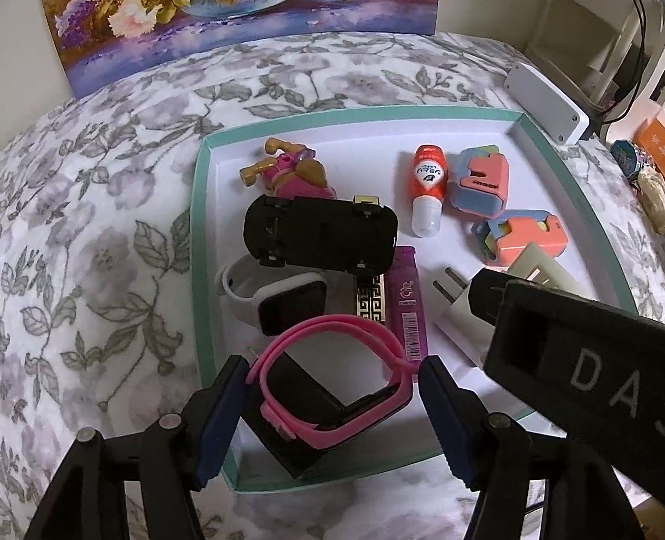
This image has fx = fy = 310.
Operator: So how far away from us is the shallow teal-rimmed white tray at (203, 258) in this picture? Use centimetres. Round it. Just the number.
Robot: 17
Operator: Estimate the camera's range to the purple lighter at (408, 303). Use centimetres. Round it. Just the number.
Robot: 17
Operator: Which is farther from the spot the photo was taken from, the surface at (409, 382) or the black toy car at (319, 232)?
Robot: black toy car at (319, 232)
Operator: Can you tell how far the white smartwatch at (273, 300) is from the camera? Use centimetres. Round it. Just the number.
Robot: 14
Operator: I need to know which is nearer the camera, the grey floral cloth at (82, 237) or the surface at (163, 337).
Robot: surface at (163, 337)
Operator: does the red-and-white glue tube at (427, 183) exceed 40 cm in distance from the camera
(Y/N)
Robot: N.
